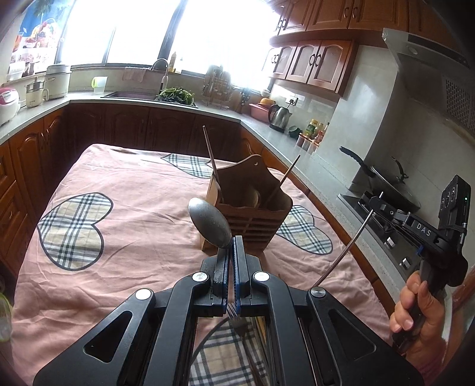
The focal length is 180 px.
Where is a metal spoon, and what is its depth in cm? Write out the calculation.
Location: (210, 223)
Opposite edges: (192, 198), (227, 246)
Size in pixels = sqrt((227 - 192)**2 + (246 - 198)**2) = 59 px
Real size ~ 3.7 cm
Distance = focal length * real size / size in pixels = 180 * 3.7 / 59 = 11.3 cm
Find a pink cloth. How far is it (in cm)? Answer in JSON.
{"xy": [134, 184], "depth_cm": 43.2}
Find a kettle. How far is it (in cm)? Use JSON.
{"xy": [280, 117], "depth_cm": 148.1}
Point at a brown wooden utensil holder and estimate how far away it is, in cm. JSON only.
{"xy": [252, 205], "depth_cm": 31.3}
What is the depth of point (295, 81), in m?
1.155
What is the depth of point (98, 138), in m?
1.123
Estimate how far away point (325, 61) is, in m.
0.875
